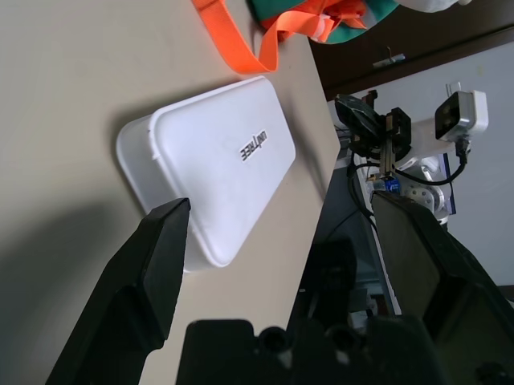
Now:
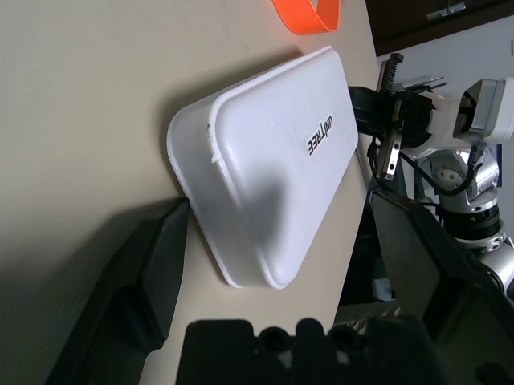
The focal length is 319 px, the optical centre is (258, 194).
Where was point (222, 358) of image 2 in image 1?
on the gripper
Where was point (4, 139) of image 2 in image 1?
out of view
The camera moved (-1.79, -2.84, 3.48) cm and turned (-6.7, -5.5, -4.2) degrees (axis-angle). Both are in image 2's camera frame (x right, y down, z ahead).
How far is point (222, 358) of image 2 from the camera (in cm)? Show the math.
Match in image 1: it moves with the camera, so can't triangulate
Estimated depth: about 6.0 cm
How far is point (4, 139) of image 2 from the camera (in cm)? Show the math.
Match in image 1: out of view, so can't triangulate
Estimated depth: about 8.8 cm
